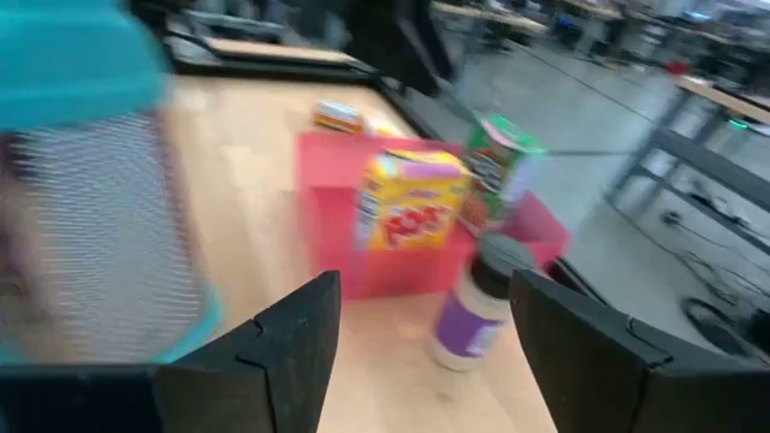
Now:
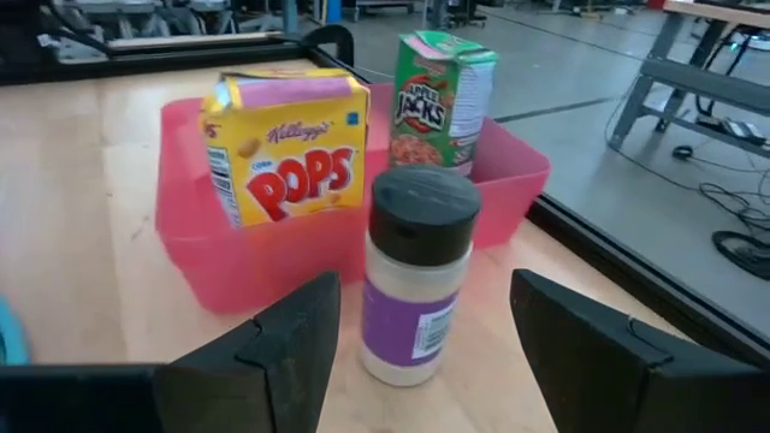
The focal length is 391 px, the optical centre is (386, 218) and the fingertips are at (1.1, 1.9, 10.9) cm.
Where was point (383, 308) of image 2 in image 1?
[461, 316]
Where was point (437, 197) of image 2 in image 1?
[509, 259]
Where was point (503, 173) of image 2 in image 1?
[535, 237]
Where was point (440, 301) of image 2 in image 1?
[497, 321]
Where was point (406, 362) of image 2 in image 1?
[460, 353]
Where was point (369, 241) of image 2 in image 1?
[467, 275]
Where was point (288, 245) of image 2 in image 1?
[393, 263]
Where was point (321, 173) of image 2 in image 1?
[427, 221]
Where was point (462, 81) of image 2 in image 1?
[519, 164]
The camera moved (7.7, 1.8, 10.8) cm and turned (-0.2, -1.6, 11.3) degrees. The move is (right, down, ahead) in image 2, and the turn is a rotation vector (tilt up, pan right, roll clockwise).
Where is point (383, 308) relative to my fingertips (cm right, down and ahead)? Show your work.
Match in image 1: (461, 316)
Lens distortion: small
With the camera's turn undone = (461, 316) rotated by (0.2, 1.6, -11.3) degrees = (490, 297)
Shift in x = 490 − 383 = 107 px
Pixels from centre = 490 − 386 = 104 px
Depth = (focal length × move right − pixels from centre × move ahead) ÷ shift = (391 × 7.7 − 104 × 10.8) ÷ 107 = (3010.7 − 1123.2) ÷ 107 = 1887.5 ÷ 107 = 17.6 cm
Right of the camera = (x − centre x) × depth ÷ focal length = (383 − 386) × 17.6 ÷ 391 = -0.1 cm
Down from the camera = (y − centre y) × depth ÷ focal length = (308 − 218) × 17.6 ÷ 391 = 4.1 cm
Offset = (right, down, depth) − fingertips = (-0.1, 4.1, 17.6) − (1.1, 1.9, 10.9) = (-1.2, 2.2, 6.7) cm
Between the fingers? no
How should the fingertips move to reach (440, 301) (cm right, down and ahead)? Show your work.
Match in image 1: (497, 321)
Lens distortion: small
With the camera's turn undone = (497, 321) rotated by (0.2, 1.6, -11.3) degrees = (527, 295)
Shift in x = 527 − 440 = 87 px
Pixels from centre = 527 − 386 = 141 px
Depth = (focal length × move right − pixels from centre × move ahead) ÷ shift = (391 × 7.7 − 141 × 10.8) ÷ 87 = (3010.7 − 1522.8) ÷ 87 = 1487.9 ÷ 87 = 17.1 cm
Right of the camera = (x − centre x) × depth ÷ focal length = (440 − 386) × 17.1 ÷ 391 = 2.4 cm
Down from the camera = (y − centre y) × depth ÷ focal length = (301 − 218) × 17.1 ÷ 391 = 3.6 cm
Offset = (right, down, depth) − fingertips = (2.4, 3.6, 17.1) − (1.1, 1.9, 10.9) = (1.3, 1.7, 6.2) cm
Between the fingers? no
